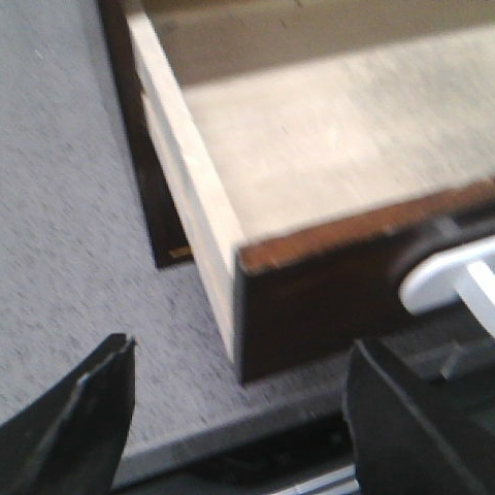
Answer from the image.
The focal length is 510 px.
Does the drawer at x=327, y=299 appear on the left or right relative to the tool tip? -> Hmm, right.
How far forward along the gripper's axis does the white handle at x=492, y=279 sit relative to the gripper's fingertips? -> About 5.2cm along the axis.
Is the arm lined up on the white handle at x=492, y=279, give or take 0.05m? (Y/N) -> N
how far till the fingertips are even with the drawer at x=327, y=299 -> 4.5cm along the approach axis.
